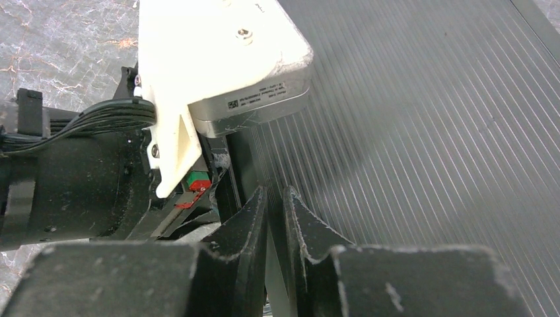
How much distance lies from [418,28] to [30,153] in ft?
0.671

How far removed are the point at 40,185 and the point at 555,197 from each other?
219 mm

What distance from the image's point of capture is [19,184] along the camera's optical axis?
94 millimetres

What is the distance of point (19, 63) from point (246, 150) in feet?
1.211

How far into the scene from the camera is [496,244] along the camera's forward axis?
0.133 m

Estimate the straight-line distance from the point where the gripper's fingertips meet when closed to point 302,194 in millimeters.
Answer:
15

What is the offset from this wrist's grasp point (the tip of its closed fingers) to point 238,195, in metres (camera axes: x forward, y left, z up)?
(0.016, 0.021, -0.004)

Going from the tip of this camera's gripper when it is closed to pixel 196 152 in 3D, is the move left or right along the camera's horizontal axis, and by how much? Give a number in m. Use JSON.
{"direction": "left", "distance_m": 0.025}

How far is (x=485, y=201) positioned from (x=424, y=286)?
0.140 meters

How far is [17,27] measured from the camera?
36.9cm

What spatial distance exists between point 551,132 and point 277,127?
14.3 centimetres

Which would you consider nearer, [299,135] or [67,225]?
[67,225]

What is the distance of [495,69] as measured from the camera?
0.160 meters

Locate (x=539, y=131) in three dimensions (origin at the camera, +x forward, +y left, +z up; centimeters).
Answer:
(14.7, -13.5, 1.5)

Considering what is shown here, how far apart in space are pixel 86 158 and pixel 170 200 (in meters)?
0.036

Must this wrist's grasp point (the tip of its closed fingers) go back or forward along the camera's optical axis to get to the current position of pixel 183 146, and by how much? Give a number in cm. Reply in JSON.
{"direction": "back", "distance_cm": 5.9}

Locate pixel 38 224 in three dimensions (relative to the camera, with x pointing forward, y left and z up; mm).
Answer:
(102, 86, -24)

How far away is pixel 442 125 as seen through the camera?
0.509 ft

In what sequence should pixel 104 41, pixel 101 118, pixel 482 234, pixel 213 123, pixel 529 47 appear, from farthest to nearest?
pixel 104 41 > pixel 529 47 > pixel 482 234 > pixel 101 118 > pixel 213 123

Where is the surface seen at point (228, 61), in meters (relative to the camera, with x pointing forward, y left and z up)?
(0.080, 0.014, 0.028)

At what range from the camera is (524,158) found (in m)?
0.144

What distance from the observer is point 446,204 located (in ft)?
0.467

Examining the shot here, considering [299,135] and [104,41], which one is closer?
[299,135]

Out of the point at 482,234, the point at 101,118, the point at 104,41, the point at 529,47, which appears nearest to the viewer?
the point at 101,118

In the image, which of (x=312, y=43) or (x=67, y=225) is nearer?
(x=67, y=225)

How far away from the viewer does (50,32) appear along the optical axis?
358 millimetres

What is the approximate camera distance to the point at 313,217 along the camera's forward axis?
0.099m
